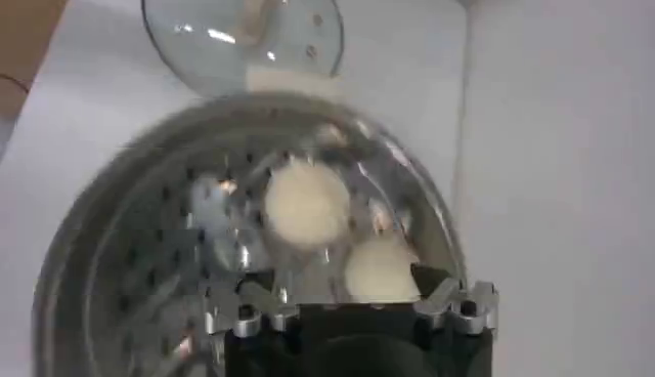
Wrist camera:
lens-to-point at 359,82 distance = 53.8 cm
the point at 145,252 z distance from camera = 26.3 cm
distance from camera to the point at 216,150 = 29.7 cm
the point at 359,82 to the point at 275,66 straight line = 13.6 cm
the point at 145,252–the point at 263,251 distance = 9.3 cm
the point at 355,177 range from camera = 32.9 cm
